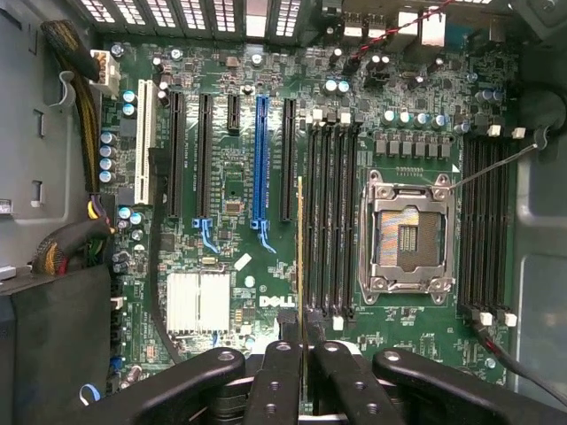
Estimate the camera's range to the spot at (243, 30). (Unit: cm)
24.3 cm
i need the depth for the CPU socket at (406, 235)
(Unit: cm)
27.0 cm
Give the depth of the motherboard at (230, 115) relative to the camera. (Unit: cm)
25.0 cm
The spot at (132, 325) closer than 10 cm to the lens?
no
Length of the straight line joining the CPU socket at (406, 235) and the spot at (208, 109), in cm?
17.6 cm
